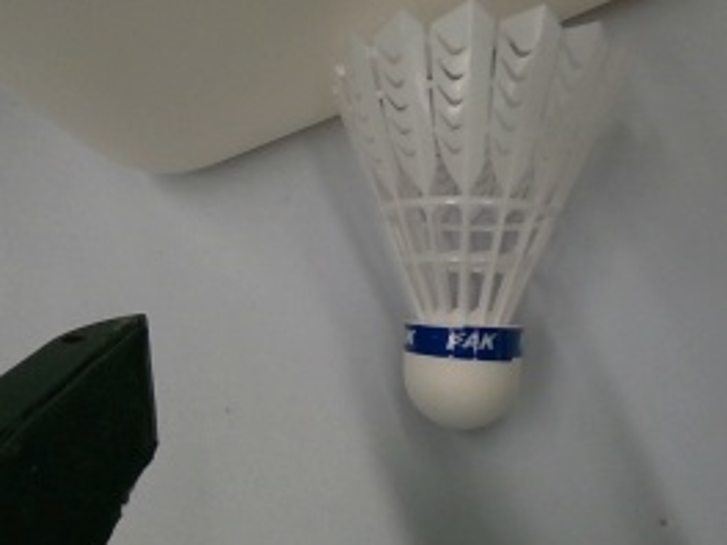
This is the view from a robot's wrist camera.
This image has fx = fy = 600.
Pixel (571,334) lies at roughly 142mm from the camera.
In camera coordinates, pixel (144,353) has a depth of 89mm.
Pixel (392,125) appears at a camera distance of 127mm.
